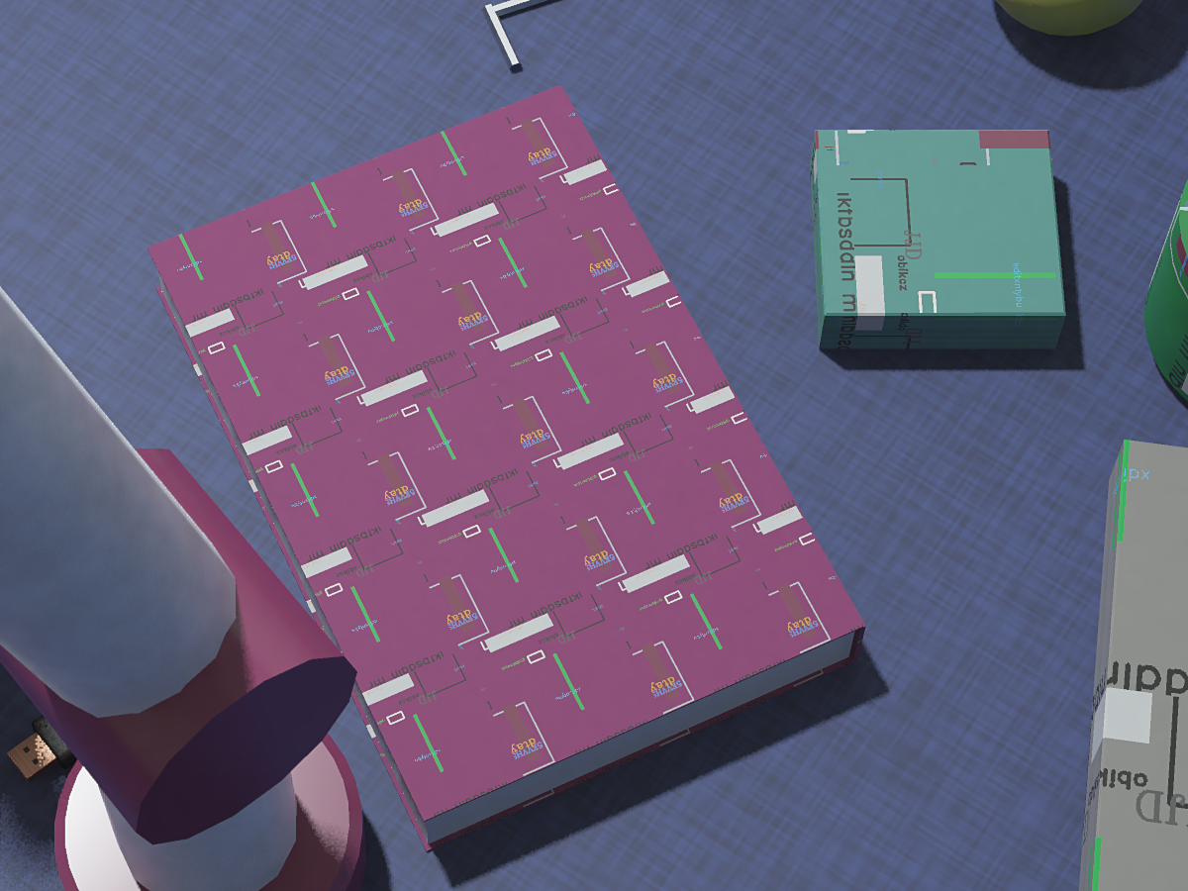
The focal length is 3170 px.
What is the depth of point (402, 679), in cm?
103.8
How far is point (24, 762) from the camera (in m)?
1.046
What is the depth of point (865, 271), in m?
1.115
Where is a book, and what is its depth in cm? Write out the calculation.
Position in the image: (502, 463)
Endpoints: (368, 160), (651, 750)
Apparent size = √((651 - 368)² + (750 - 160)²) = 654 px
Physical size ≈ 23.6 cm
Depth = focal length × physical size / apparent size = 3170 × 23.6 / 654 = 114.4 cm
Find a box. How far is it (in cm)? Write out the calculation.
Position in the image: (936, 240)
Endpoints: (814, 239), (1059, 238)
Apparent size = √((1059 - 814)² + (239 - 238)²) = 245 px
Physical size ≈ 8.7 cm
Depth = focal length × physical size / apparent size = 3170 × 8.7 / 245 = 112.6 cm
